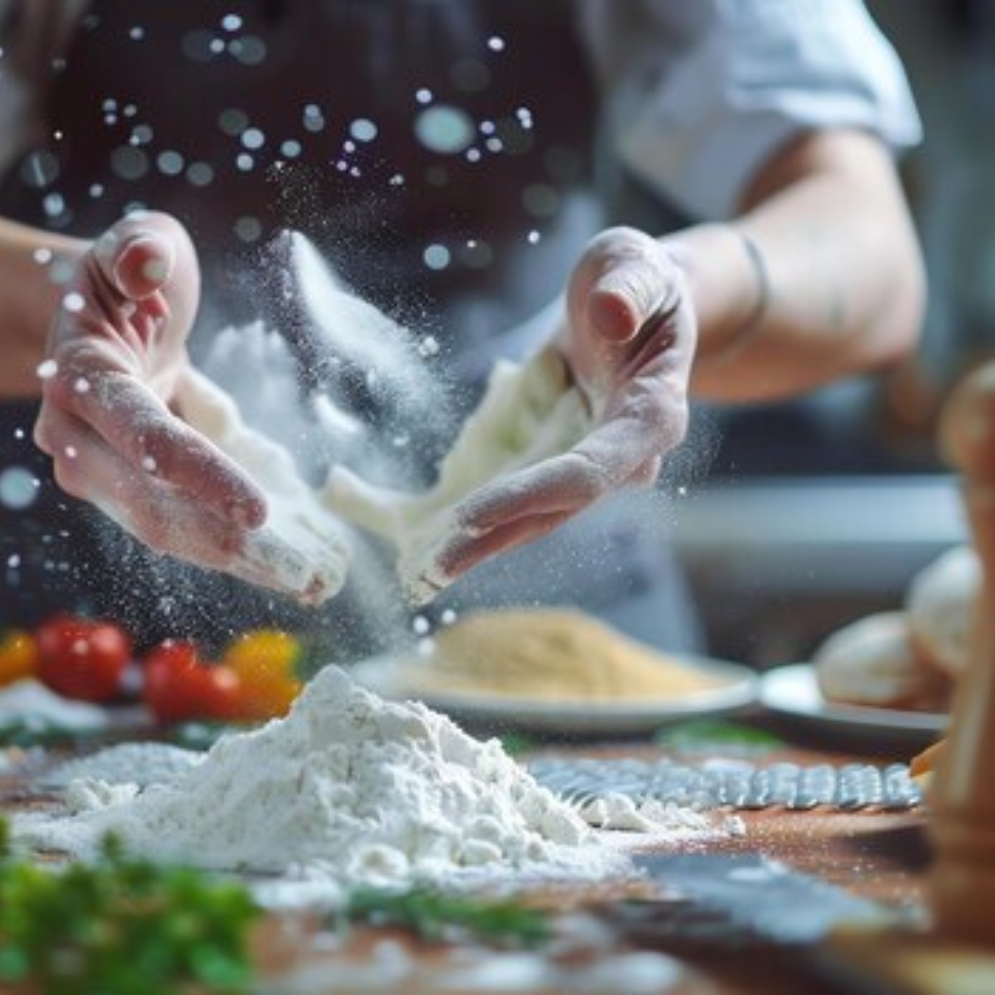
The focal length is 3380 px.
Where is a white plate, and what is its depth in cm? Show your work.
Pixel: (571, 710)
Opposite edges: (352, 673), (752, 701)
Size in pixels = √((752 − 352)² + (701 − 673)²) = 401 px
Physical size ≈ 18.0 cm
Distance = focal length × physical size ÷ size in pixels = 3380 × 18.0 ÷ 401 = 151.7 cm
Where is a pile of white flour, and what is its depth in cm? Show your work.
Pixel: (341, 803)
Opposite edges: (24, 820), (625, 860)
Size in pixels = √((625 − 24)² + (860 − 820)²) = 602 px
Physical size ≈ 22.0 cm
Distance = focal length × physical size ÷ size in pixels = 3380 × 22.0 ÷ 602 = 123.5 cm
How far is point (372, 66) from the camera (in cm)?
170.9
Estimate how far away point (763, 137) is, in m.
1.734
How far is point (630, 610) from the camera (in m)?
1.769
